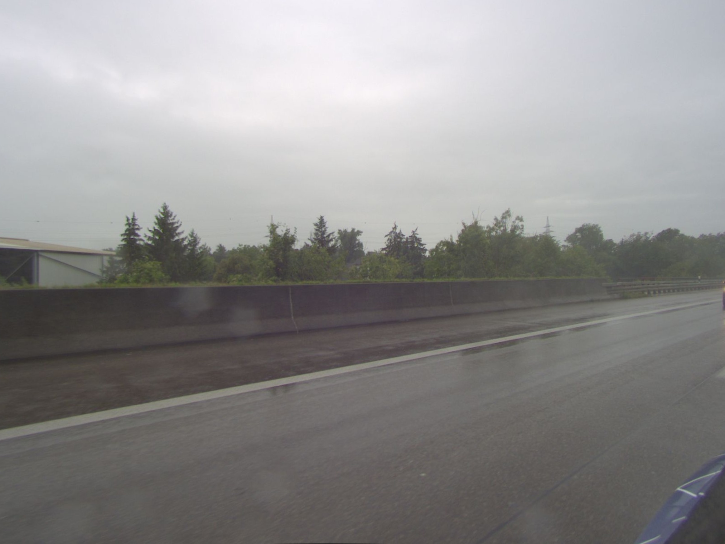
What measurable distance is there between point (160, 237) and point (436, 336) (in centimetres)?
3964

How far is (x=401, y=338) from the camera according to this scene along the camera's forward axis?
1007 centimetres

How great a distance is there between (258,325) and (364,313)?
3426 millimetres

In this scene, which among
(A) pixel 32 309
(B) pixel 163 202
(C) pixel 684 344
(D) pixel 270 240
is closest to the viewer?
(A) pixel 32 309

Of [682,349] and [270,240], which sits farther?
[270,240]

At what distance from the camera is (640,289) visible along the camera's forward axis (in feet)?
95.2

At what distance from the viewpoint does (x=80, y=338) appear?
7.67 meters

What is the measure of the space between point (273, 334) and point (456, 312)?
724 centimetres

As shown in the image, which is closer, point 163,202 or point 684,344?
point 684,344

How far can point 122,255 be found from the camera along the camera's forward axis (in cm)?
3948

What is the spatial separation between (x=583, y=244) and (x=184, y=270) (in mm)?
36106

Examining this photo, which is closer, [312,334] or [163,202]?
[312,334]

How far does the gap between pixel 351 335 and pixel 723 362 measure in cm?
677

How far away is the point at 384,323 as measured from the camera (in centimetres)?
1290

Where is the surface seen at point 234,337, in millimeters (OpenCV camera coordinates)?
(-2800, 1371, 9613)

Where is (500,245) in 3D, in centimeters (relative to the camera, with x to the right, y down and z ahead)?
(900, -169, 3023)

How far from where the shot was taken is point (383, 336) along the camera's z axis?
10419mm

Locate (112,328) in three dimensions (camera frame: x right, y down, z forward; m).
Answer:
(-4.66, 1.01, 8.09)

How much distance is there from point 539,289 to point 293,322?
42.1 ft

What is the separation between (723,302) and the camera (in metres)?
22.4

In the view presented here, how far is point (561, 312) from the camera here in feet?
55.6

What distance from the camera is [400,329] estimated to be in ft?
38.4

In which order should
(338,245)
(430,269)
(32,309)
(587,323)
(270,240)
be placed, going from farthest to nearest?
(338,245), (430,269), (270,240), (587,323), (32,309)
